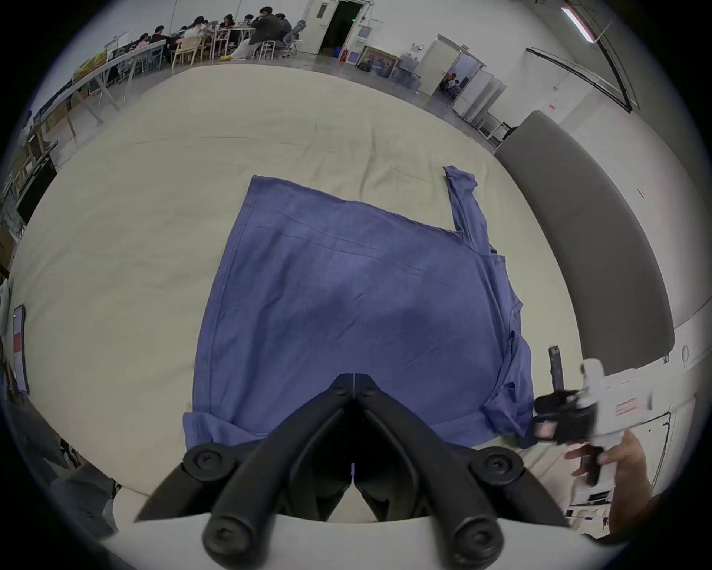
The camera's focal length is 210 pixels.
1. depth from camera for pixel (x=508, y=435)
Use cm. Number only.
25.2
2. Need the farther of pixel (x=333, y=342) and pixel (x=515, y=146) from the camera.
pixel (x=515, y=146)
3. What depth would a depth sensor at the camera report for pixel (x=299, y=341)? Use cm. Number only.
21.1
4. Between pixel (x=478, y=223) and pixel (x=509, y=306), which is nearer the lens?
pixel (x=509, y=306)
